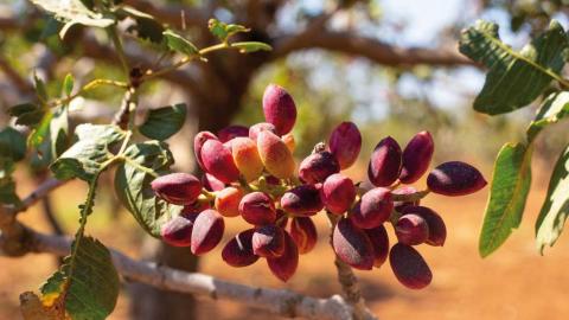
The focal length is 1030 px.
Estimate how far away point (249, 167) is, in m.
0.38
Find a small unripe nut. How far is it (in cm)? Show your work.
Location: (455, 179)
Edge pixels: (427, 179), (484, 179)
Size in pixels = 484 - 427 = 57 px
Actual size ~ 2.1 cm
Distance from the camera = focal length * actual size / size in pixels = 1030 * 2.1 / 57 = 37.9 cm
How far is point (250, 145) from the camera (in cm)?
38.4
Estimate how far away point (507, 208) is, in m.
0.41
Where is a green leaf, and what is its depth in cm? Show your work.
Location: (506, 196)
Edge pixels: (487, 255), (520, 144)
Size in pixels = sqrt((520 - 487)**2 + (255 - 144)**2) = 116 px
Actual size ~ 4.6 cm
Distance from the camera = focal length * actual size / size in pixels = 1030 * 4.6 / 116 = 40.8 cm
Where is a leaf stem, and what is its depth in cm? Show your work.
Location: (183, 62)
Edge pixels: (141, 80), (227, 44)
Size in pixels = sqrt((227 - 141)**2 + (80 - 44)**2) = 93 px
Actual size ~ 4.1 cm
Distance from the camera = focal length * actual size / size in pixels = 1030 * 4.1 / 93 = 45.4 cm
